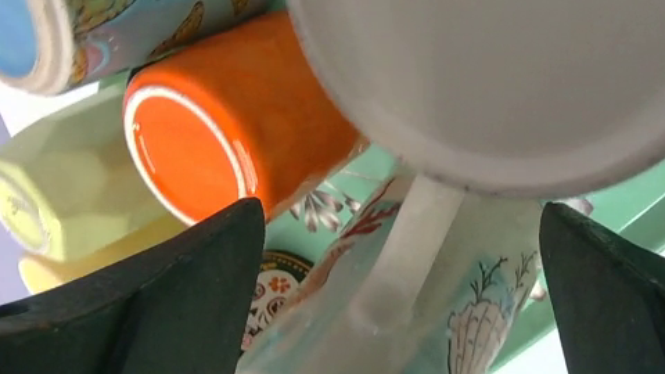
If the gripper slid straight sideways into the pale yellow-green mug at [56, 200], which side of the pale yellow-green mug at [56, 200], as the camera sees it, would not take the hit, right or left?

left

Poking the pale yellow-green mug at [56, 200] so it moves toward the image's vertical centre line: right or left side?

left

Which way should the orange mug at [229, 123] slide to reach the farther side edge of the photo, left or right?

right

Tapping the teal shell-patterned mug at [444, 338] on its left edge sends it which way, toward the centre or away from the centre of the image?

away from the centre

Measuring sideways from the teal shell-patterned mug at [444, 338], which edge of the frame, right or left, could a ruler reach in the shortest distance?

right

